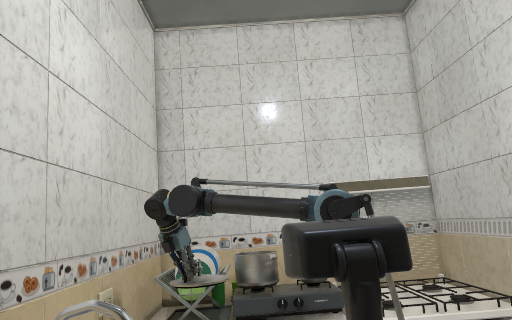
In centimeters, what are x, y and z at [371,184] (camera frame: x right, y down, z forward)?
(61.0, 12.9, 195.7)

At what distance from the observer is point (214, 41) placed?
2.168 m

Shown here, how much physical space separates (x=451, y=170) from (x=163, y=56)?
1.667m

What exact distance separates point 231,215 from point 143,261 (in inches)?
20.83

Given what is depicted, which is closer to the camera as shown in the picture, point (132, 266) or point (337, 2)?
point (132, 266)

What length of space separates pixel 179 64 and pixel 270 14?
594 mm

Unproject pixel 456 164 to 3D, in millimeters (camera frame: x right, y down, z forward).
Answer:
(962, 22, 1779)

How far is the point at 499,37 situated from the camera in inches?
56.00

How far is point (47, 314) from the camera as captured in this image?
872 millimetres

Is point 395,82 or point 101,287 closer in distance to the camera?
point 101,287

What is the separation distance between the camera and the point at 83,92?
1157mm

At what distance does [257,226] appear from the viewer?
1993 millimetres

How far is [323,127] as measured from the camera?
6.852ft

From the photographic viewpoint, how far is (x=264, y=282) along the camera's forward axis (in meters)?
1.581

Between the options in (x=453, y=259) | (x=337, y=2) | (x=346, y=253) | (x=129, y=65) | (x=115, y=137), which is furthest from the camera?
(x=337, y=2)

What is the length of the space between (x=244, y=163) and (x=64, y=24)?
46.17 inches

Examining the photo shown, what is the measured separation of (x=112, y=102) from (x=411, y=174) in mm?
1573

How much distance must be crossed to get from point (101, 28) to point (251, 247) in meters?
1.254

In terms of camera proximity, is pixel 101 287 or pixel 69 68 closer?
pixel 69 68

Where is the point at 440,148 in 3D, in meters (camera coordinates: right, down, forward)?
(0.953, -0.059, 1.915)

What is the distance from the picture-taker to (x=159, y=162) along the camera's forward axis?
2046mm

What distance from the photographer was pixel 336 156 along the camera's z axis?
6.764 ft

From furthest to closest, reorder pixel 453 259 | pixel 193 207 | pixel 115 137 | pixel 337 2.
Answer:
1. pixel 337 2
2. pixel 453 259
3. pixel 115 137
4. pixel 193 207
